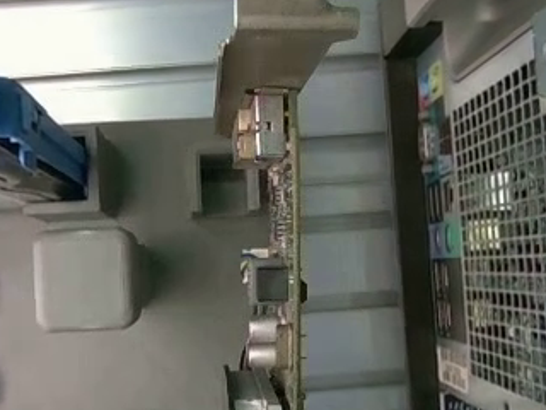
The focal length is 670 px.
Which of these two is further from the camera: the point at (115,287), the point at (352,386)?
That would be the point at (352,386).
Along the viewing direction, how far away is the point at (400,327)?
337 mm, roughly.
Find the distance between the point at (495,86) and the camera.
Roughly 250 mm from the viewpoint.
Is distance camera to the point at (9,62) smaller than 150 mm?
No
